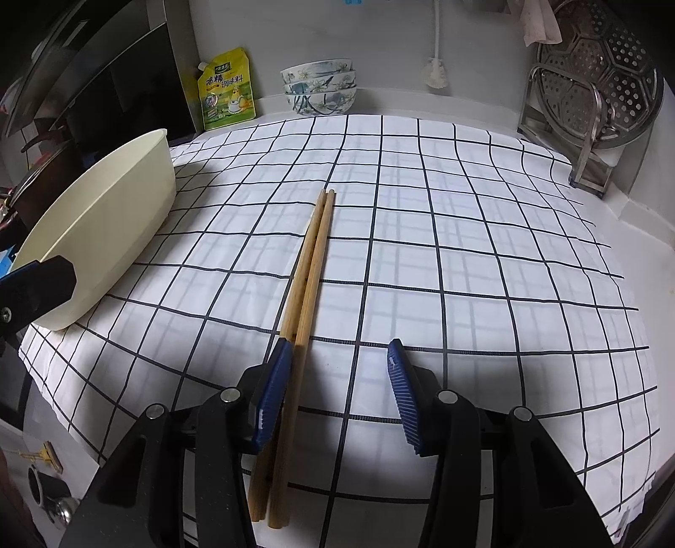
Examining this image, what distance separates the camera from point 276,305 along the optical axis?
15.1 centimetres

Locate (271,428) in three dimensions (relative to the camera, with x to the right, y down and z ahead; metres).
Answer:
(-0.022, 0.046, 0.074)

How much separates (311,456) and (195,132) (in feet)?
1.939

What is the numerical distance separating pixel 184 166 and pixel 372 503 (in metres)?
0.432

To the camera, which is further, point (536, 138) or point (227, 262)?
point (536, 138)

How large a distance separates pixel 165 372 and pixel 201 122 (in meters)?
0.543

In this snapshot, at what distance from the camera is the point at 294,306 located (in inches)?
5.73

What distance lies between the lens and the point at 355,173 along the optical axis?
0.237 meters

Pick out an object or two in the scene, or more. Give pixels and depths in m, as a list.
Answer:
- checked cloth (464,253): 0.167 m

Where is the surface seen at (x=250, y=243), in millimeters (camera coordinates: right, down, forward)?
(-67, -33, 186)

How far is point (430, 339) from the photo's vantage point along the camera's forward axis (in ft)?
0.431

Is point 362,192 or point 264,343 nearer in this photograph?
point 264,343

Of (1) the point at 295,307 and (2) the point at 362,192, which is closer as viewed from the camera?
(1) the point at 295,307

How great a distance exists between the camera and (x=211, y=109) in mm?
405

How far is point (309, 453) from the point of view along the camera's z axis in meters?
0.101

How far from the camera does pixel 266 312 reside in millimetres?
148

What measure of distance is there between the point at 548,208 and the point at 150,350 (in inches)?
14.50

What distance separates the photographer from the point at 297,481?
0.092 meters
